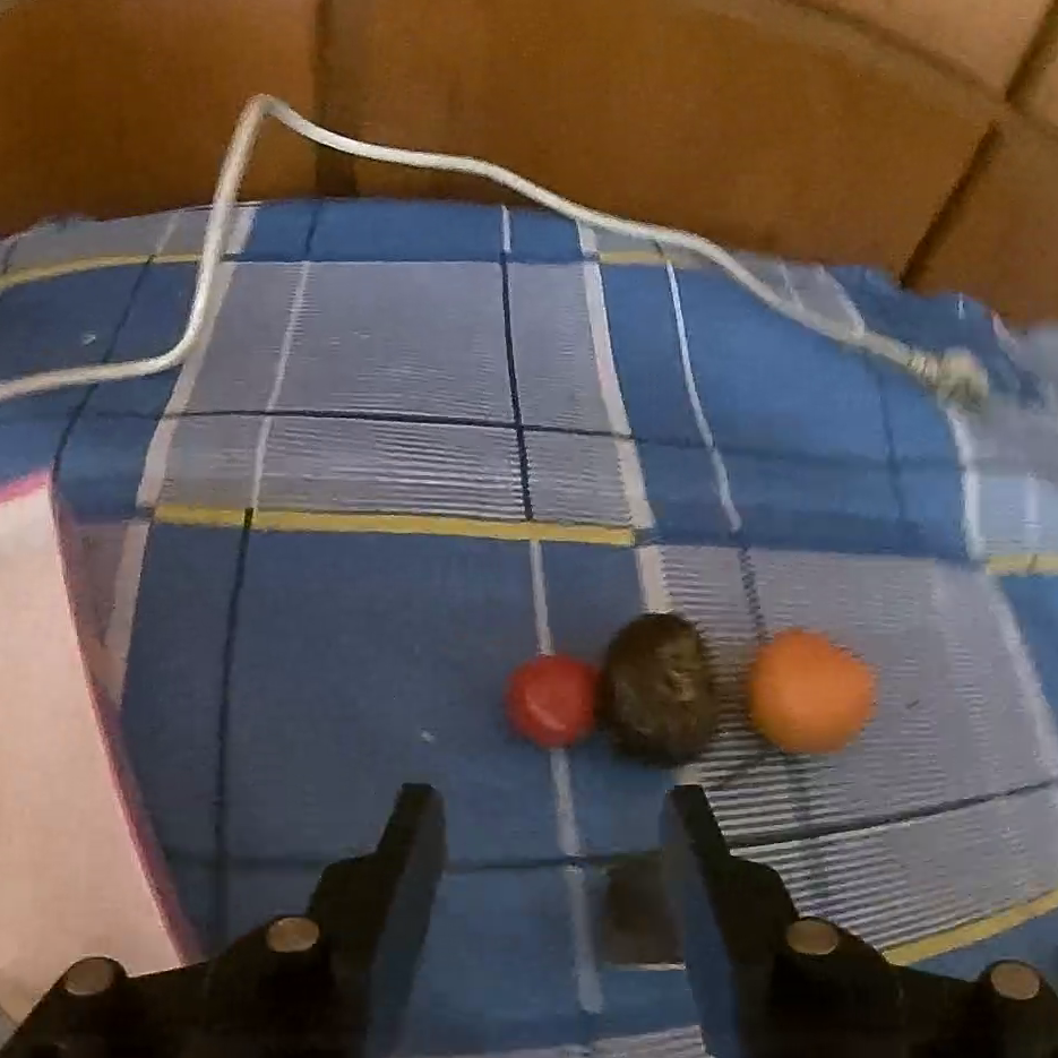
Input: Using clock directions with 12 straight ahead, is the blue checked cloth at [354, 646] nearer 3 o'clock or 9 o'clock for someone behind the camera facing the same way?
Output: 9 o'clock
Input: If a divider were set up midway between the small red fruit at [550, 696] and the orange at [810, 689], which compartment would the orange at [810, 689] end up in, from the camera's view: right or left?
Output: right
